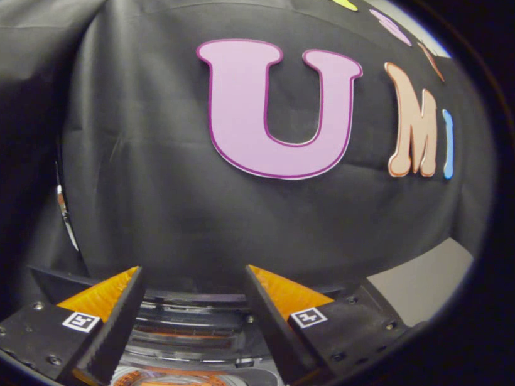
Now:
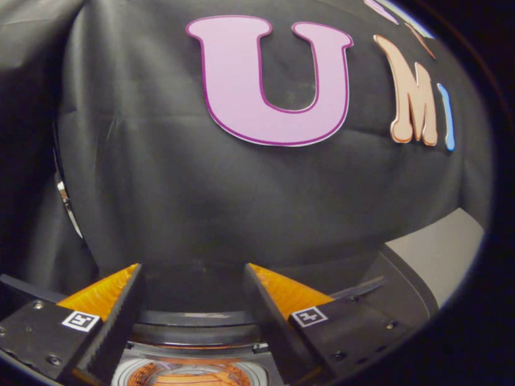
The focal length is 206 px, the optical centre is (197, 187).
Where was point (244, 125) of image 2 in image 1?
[245, 156]
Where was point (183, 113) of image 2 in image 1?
[191, 142]
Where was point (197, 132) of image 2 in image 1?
[202, 159]
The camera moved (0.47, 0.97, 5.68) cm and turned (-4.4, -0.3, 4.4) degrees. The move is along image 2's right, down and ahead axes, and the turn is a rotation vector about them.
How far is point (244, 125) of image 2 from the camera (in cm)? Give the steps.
Match in image 1: (245, 156)
Lens distortion: too large to triangulate
Depth by eye ≈ 28.2 cm
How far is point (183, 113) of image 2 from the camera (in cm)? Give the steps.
Match in image 1: (191, 142)
Lens distortion: too large to triangulate
Depth by eye ≈ 28.2 cm
